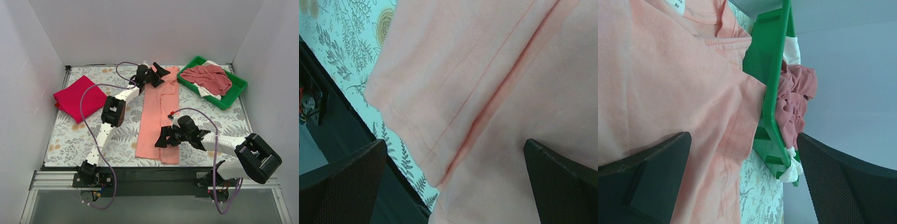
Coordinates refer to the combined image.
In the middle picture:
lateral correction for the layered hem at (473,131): right
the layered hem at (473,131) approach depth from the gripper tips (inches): 1
